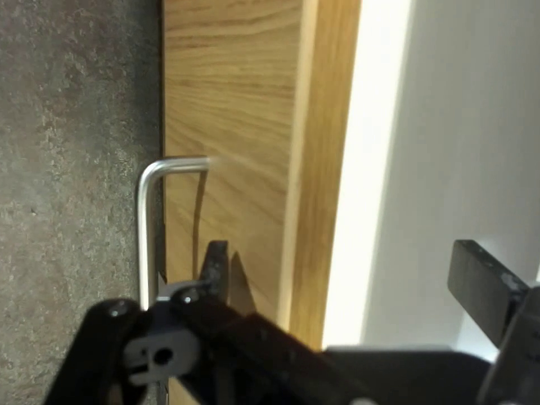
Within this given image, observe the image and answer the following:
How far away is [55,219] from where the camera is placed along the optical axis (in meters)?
0.869

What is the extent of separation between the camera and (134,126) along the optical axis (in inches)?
35.07

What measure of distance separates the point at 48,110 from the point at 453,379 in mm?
893

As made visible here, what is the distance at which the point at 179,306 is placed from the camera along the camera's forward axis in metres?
0.111

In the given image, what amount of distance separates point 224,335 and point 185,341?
26mm

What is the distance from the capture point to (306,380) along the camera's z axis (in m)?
0.077

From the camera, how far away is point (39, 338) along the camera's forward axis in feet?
3.034

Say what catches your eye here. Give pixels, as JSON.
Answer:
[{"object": "handle", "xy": [146, 242]}]

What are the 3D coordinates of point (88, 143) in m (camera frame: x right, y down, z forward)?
(-0.384, -0.125, 0.857)

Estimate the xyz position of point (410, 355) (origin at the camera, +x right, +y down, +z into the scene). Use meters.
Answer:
(0.033, 0.035, 0.097)

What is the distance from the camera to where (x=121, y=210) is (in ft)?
3.043

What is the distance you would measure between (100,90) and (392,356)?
0.878m

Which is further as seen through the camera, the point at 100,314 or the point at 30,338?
the point at 30,338

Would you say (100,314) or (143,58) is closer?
(100,314)

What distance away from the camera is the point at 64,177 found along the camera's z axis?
85.5 centimetres

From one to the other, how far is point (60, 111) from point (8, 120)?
9.4 centimetres

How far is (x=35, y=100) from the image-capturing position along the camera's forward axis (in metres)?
0.793

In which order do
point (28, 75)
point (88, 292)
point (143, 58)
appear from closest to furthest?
point (28, 75) → point (143, 58) → point (88, 292)
